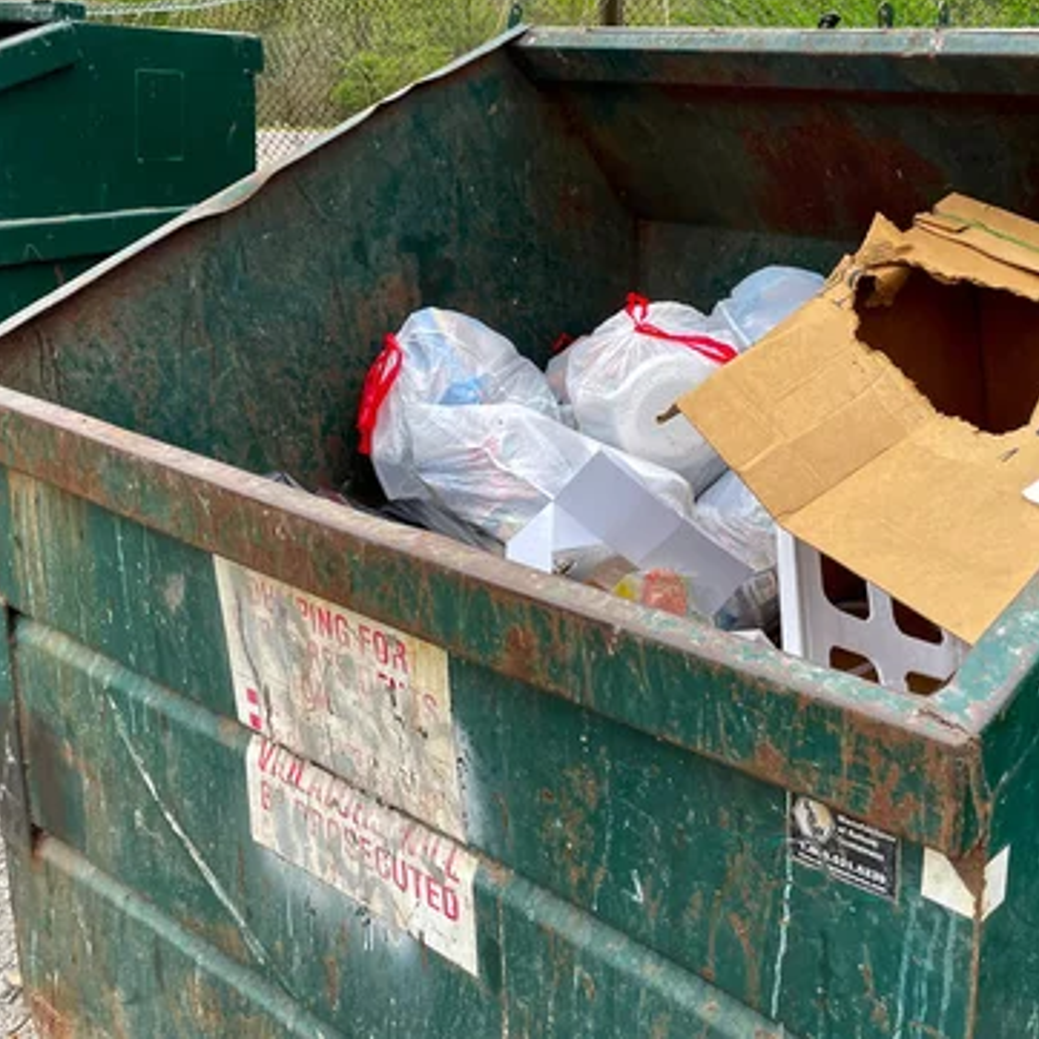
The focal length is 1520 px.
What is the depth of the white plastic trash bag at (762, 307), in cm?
260.9
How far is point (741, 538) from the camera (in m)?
2.207
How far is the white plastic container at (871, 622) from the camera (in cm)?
181.3
